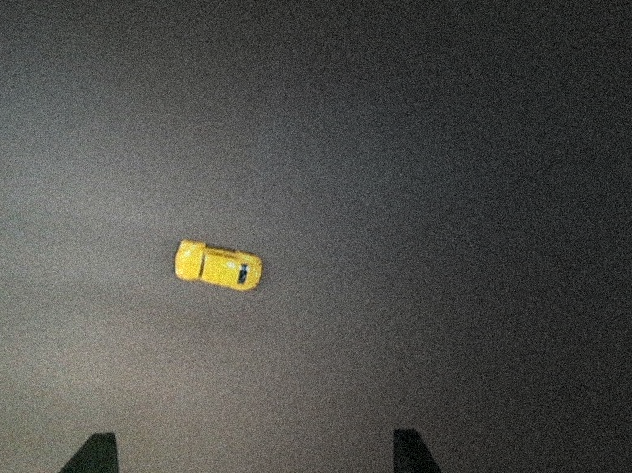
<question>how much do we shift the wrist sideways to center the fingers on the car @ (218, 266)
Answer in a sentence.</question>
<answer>Taken left-right from the claw, the car @ (218, 266) is located 6.7 centimeters left.</answer>
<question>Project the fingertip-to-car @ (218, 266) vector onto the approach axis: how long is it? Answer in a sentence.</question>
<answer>The fingertips would draw level with the car @ (218, 266) after a forward move of 38.9 centimeters.</answer>
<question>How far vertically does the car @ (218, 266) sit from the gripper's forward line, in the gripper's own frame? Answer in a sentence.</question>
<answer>To bring the jaws onto the car @ (218, 266) vertically in the wrist view, the gripper should travel 1.7 centimeters up.</answer>
